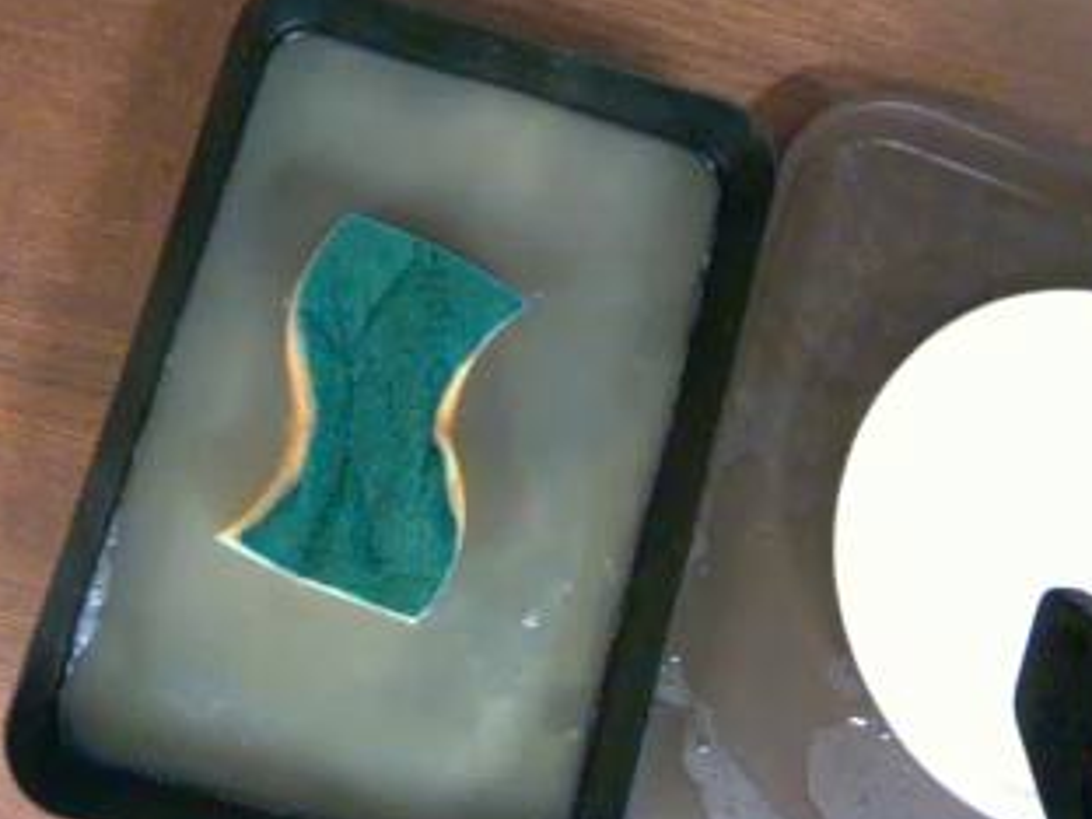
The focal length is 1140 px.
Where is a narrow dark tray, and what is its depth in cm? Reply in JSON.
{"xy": [89, 792], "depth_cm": 35.3}
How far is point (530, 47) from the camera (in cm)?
39.1
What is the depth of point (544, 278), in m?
0.406
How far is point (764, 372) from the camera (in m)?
0.412
